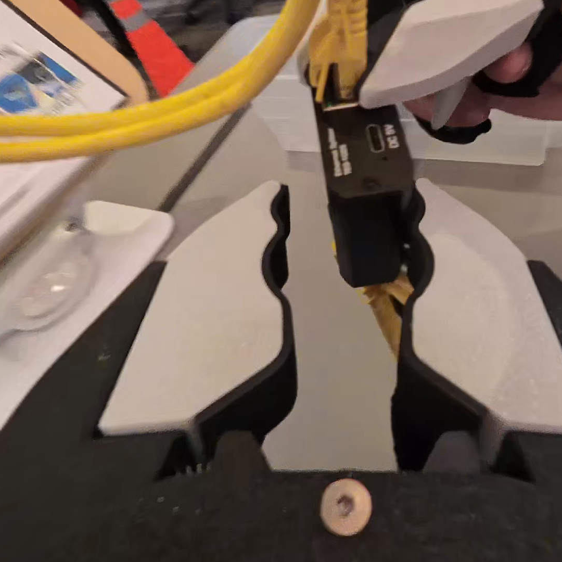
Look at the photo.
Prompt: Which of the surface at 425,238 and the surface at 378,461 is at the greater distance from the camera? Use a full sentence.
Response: Of the surface at 425,238 and the surface at 378,461, the one farther from the camera is the surface at 378,461.

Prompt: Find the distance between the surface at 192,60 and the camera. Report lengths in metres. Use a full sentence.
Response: The camera is separated from the surface at 192,60 by 2.406 metres.

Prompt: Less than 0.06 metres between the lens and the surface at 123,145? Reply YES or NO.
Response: NO

